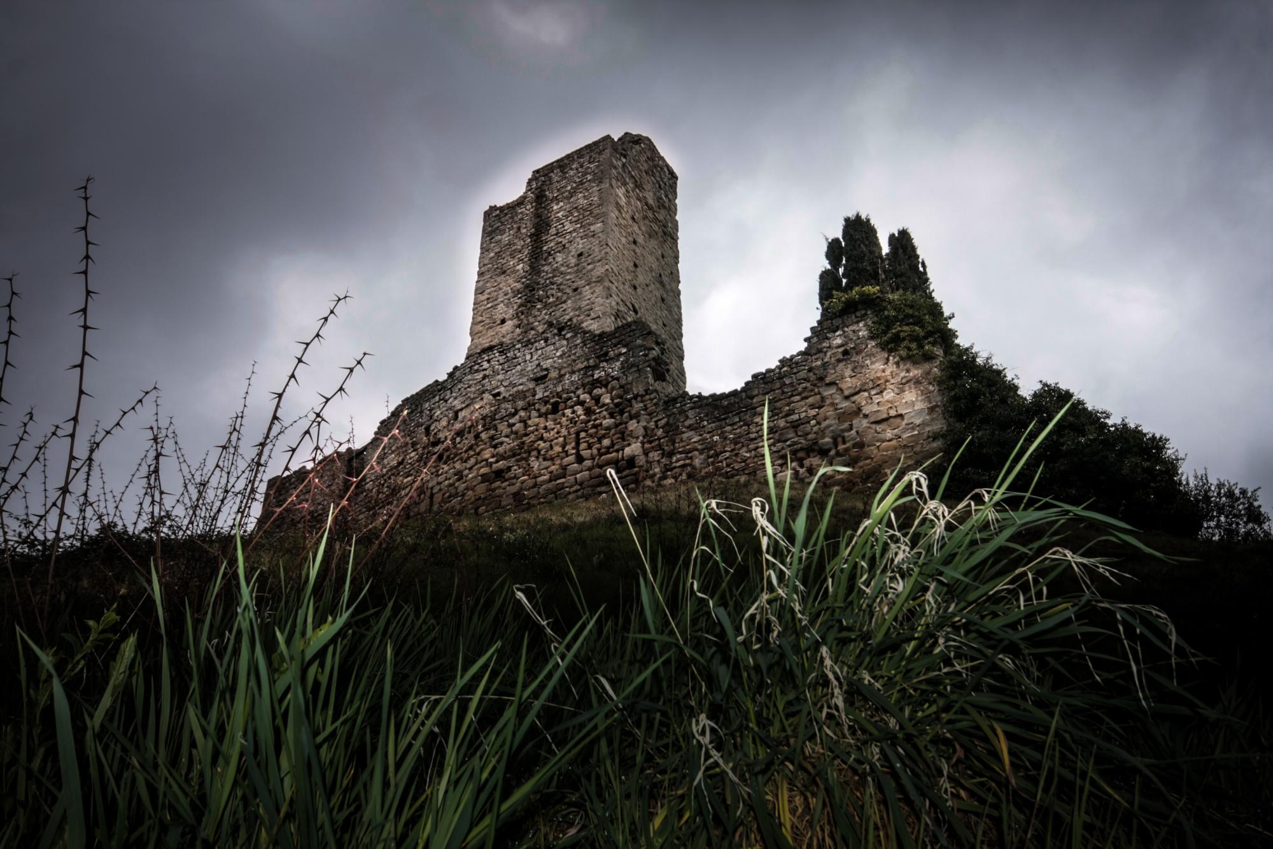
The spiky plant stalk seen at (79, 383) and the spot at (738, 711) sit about 1.6 metres from each other.
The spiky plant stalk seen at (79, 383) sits 1.7 metres from the camera.
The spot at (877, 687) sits 1.4 metres from the camera.
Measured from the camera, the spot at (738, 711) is 1.4 metres away.
